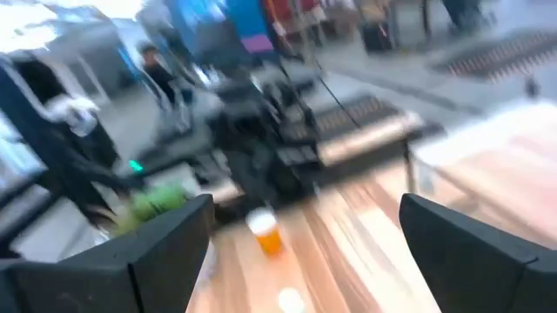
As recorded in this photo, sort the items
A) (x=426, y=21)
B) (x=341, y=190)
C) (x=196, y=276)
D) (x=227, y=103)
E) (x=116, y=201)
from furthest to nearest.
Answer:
(x=426, y=21), (x=341, y=190), (x=116, y=201), (x=227, y=103), (x=196, y=276)

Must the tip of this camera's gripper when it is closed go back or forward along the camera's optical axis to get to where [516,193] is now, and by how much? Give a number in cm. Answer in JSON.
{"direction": "forward", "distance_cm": 16.3}

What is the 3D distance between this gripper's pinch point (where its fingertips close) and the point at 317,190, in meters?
0.513

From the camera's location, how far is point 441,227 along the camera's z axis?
0.267 ft

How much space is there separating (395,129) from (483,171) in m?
0.427

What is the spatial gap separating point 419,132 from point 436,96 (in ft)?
7.981

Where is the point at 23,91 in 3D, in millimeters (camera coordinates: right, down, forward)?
(-394, -101, 423)

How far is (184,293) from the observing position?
0.083 metres

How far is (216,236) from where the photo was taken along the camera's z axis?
0.590 metres

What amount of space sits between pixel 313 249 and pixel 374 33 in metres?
4.609

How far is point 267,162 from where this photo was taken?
15.13 inches

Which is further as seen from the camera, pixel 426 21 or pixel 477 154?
pixel 426 21

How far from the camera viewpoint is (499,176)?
11.73 inches

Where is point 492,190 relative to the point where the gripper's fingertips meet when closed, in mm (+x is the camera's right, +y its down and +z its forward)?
(203, 15, 175)

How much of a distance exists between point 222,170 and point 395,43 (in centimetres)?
462.7

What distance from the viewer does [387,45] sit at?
14.423 feet

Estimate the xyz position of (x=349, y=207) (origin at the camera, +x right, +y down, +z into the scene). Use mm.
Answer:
(130, 95, 544)

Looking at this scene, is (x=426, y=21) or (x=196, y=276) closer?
(x=196, y=276)

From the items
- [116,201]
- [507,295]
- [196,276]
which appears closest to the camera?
[507,295]

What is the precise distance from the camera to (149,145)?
948 mm

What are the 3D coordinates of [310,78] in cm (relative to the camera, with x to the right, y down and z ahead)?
(9.7, -27.4, 97.3)

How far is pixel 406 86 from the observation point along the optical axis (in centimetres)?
314.6

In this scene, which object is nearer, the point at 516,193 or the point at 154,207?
the point at 516,193

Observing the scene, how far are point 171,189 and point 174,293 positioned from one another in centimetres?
43.3

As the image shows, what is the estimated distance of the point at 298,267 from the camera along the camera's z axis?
0.458m

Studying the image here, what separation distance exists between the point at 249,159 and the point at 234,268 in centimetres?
22.7

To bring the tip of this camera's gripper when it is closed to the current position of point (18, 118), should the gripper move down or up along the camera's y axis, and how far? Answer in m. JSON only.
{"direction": "up", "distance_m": 0.079}
